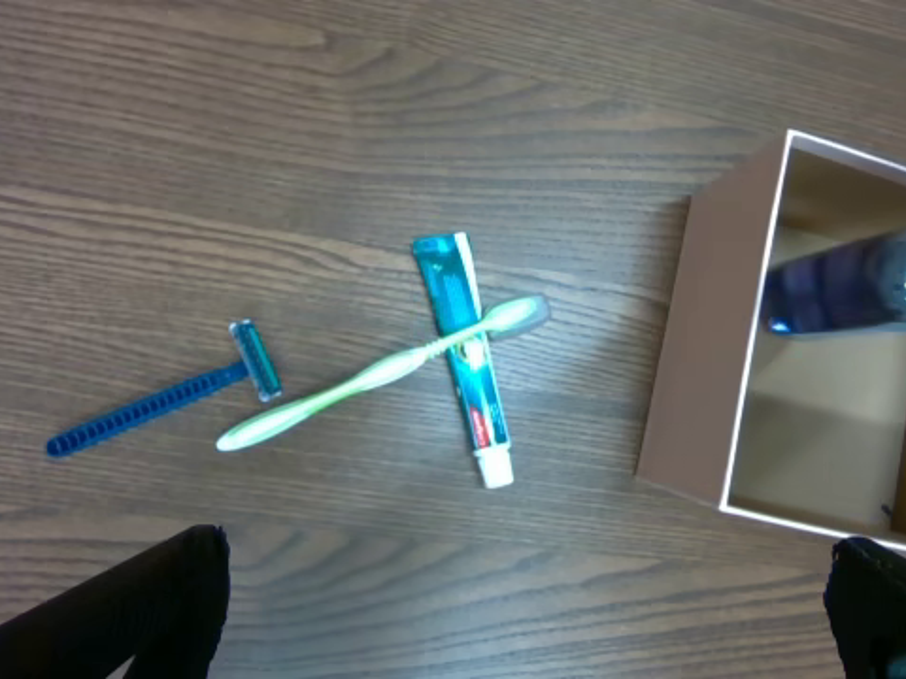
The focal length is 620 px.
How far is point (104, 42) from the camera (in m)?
0.332
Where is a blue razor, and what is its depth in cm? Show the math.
Location: (112, 423)
Opposite edges: (48, 454), (266, 355)
Apparent size = sqrt((266 - 48)^2 + (454 - 355)^2) = 239 px
Actual size ≈ 11.6 cm
Distance from the camera = focal length * actual size / apparent size = 620 * 11.6 / 239 = 30.1 cm
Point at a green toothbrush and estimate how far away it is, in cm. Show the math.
Location: (520, 314)
Opposite edges: (217, 441), (545, 303)
Apparent size = sqrt((545 - 217)^2 + (441 - 303)^2) = 356 px
Actual size ≈ 19.0 cm
Distance from the camera = focal length * actual size / apparent size = 620 * 19.0 / 356 = 33.1 cm
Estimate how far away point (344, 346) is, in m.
0.343
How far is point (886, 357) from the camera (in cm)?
41.4
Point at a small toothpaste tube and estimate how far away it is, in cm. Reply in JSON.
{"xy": [440, 251], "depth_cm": 35.2}
